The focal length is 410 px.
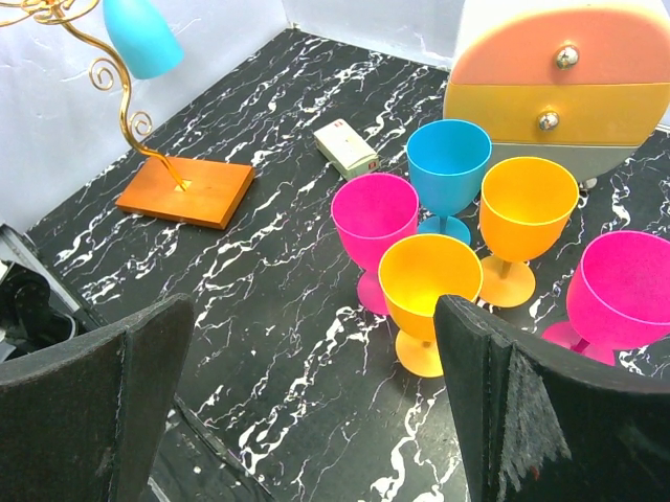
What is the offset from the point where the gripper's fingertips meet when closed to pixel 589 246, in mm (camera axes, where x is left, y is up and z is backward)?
(-213, 24, -180)

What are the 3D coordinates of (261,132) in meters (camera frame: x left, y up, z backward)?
(0.137, 0.225, -0.752)

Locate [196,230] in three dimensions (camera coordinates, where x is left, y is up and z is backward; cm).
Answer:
(21.9, 3.8, -64.5)

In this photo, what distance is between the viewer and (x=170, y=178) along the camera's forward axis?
693 mm

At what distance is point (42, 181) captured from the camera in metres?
0.736

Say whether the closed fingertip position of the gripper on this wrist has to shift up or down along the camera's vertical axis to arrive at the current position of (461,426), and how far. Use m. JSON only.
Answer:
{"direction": "down", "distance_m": 0.034}

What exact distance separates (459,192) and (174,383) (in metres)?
0.357

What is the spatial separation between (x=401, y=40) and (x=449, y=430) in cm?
71.7

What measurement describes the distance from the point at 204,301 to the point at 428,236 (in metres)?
0.342

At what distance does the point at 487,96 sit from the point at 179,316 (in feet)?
1.446

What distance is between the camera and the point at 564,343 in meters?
0.446

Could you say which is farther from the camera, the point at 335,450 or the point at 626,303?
the point at 335,450

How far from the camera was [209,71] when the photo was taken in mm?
874

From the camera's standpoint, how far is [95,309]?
593 mm

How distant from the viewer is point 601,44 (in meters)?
0.388

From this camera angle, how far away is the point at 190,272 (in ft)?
1.968

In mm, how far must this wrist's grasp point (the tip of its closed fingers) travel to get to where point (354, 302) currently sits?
380

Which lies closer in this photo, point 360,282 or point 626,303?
point 626,303

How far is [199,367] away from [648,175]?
0.647 meters

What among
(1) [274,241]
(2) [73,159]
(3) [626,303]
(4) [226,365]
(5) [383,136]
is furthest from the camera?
(2) [73,159]

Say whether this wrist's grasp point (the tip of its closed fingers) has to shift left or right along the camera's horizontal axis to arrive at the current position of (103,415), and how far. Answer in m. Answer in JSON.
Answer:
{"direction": "left", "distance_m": 0.041}

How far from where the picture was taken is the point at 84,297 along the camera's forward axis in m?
0.610

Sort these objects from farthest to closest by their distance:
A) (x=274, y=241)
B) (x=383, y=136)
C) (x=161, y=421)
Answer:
1. (x=383, y=136)
2. (x=274, y=241)
3. (x=161, y=421)

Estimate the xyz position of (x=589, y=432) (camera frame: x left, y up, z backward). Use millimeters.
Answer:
(-40, -28, -64)

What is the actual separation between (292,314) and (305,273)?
6.2 cm

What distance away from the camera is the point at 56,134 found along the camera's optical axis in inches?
28.21
